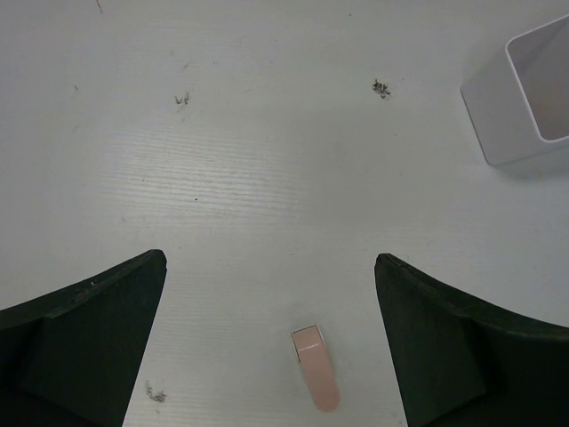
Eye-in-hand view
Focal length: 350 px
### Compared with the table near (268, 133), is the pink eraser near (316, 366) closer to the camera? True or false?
True

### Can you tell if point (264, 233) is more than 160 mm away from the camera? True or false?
True

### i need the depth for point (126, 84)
336 mm

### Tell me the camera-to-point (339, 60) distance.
351 mm

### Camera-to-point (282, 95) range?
343 mm

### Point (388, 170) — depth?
338 mm

